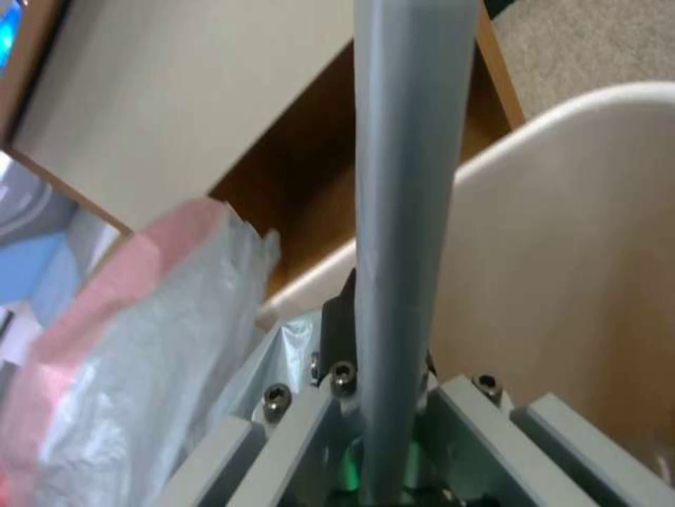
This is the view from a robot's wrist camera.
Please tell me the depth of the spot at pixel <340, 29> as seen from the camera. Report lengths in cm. The depth at the spot at pixel <340, 29> is 27.9cm.
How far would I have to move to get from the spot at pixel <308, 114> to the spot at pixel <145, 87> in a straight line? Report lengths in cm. The spot at pixel <308, 114> and the spot at pixel <145, 87> are 37.7cm apart.
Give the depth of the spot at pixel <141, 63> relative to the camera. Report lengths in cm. Looking through the camera, the spot at pixel <141, 63> is about 28.6cm away.
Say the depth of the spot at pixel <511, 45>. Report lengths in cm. Relative to the camera, the spot at pixel <511, 45> sits at a depth of 56.0cm.
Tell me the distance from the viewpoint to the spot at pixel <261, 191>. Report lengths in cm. The distance between the lens and the spot at pixel <261, 191> is 60.9cm.
